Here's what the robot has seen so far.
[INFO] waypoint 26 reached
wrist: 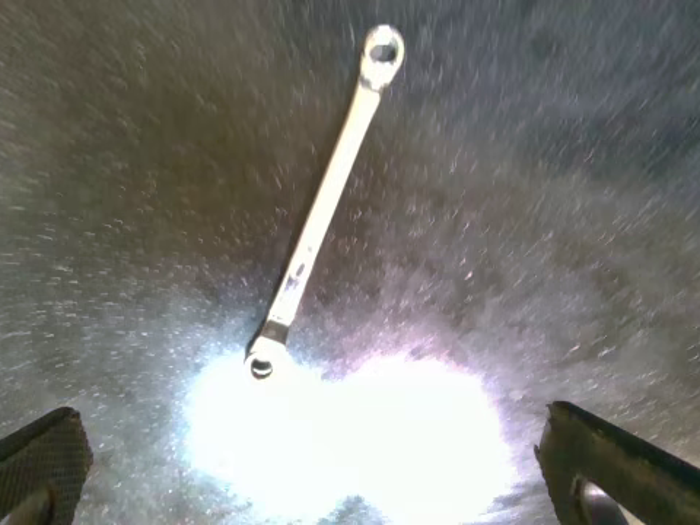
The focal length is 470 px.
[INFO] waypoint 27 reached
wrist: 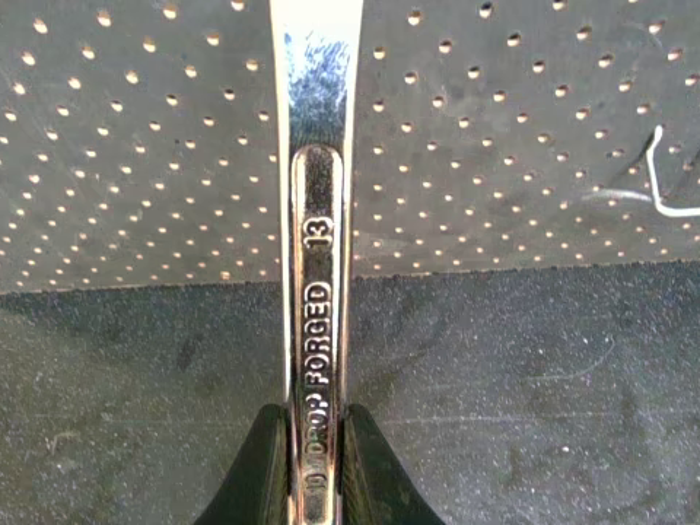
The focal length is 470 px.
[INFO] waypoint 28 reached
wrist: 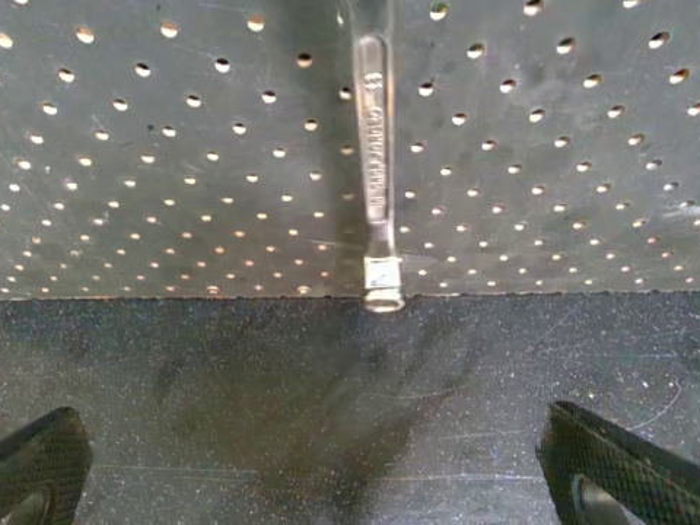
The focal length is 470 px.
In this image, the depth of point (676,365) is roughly 26.1 cm.
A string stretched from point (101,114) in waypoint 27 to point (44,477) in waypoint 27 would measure 22.4 cm.
